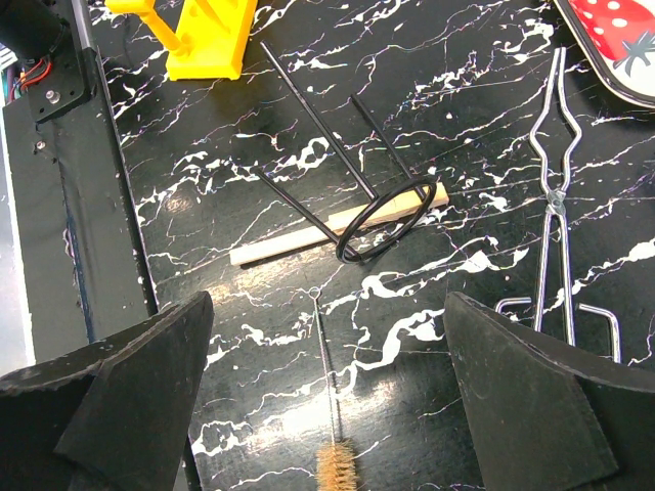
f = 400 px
Operator: Answer left or right: which side of the hand is the slim wooden stick at (405, 204) on in the photo?
Robot: Right
Operator: What is the camera-frame offset (left/right, up/down, forward/back) of the slim wooden stick at (405, 204) relative to the brush at (335, 475)? Report lengths in centimetres.
Robot: Right by 5.2 cm; up by 18.2 cm; forward by 3.3 cm
